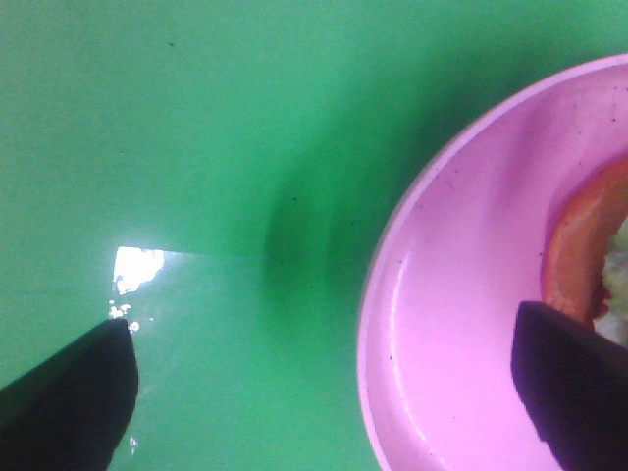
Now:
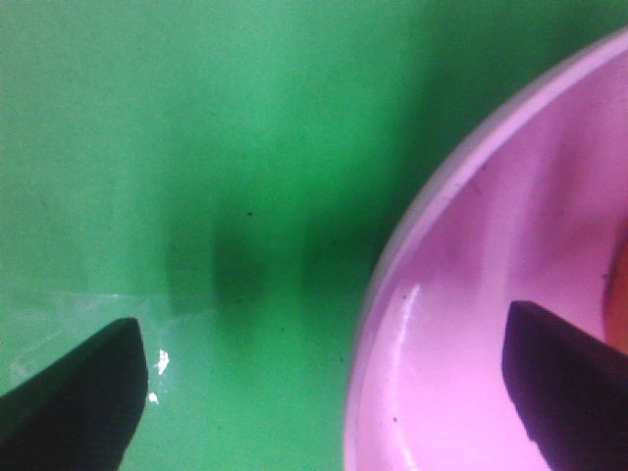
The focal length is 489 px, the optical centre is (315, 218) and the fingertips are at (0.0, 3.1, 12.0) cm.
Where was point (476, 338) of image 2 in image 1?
[448, 295]
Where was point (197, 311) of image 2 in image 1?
[251, 269]
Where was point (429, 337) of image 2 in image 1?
[417, 294]
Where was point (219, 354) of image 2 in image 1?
[263, 304]
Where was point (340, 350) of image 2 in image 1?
[352, 304]
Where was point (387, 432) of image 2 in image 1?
[384, 367]
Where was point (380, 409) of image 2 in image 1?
[380, 348]
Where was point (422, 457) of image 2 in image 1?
[409, 389]
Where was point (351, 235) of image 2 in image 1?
[364, 218]
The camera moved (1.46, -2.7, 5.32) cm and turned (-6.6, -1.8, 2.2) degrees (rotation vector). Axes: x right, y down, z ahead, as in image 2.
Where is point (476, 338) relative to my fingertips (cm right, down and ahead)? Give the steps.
Same point in image 1: (448, 295)
Lens distortion: small
Without the rotation = (448, 295) rotated by (6.6, 1.8, -2.2) degrees = (465, 233)
Parallax in y = 233 - 338 = -105 px
Pixels from centre = 233 - 218 = 15 px
Depth = (focal length * move down - pixels from centre * move ahead) / parallax = (489 * (-2.7) - 15 * 5.32) / (-105) = (-1320.3 - 79.8) / (-105) = -1400.1 / (-105) = 13.3 cm
Right of the camera = (x - centre x) * depth / focal length = (476 - 315) * 13.3 / 489 = 4.4 cm
Down from the camera = (y - centre y) * depth / focal length = (338 - 218) * 13.3 / 489 = 3.3 cm
Offset = (right, down, depth) - fingertips = (4.4, 3.3, 13.3) - (0.0, 3.1, 12.0) = (4.4, 0.2, 1.3) cm
Between the fingers? maybe
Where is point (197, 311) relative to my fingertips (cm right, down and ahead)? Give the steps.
Same point in image 1: (251, 269)
Lens distortion: small
Without the rotation = (251, 269) rotated by (6.6, 1.8, -2.2) degrees = (268, 215)
Parallax in y = 215 - 311 = -96 px
Pixels from centre = 215 - 218 = -3 px
Depth = (focal length * move down - pixels from centre * move ahead) / parallax = (489 * (-2.7) - (-3) * 5.32) / (-96) = (-1320.3 - (-15.96)) / (-96) = -1304.34 / (-96) = 13.6 cm
Right of the camera = (x - centre x) * depth / focal length = (197 - 315) * 13.6 / 489 = -3.3 cm
Down from the camera = (y - centre y) * depth / focal length = (311 - 218) * 13.6 / 489 = 2.6 cm
Offset = (right, down, depth) - fingertips = (-3.3, 2.6, 13.6) - (0.0, 3.1, 12.0) = (-3.3, -0.5, 1.6) cm
Between the fingers? no
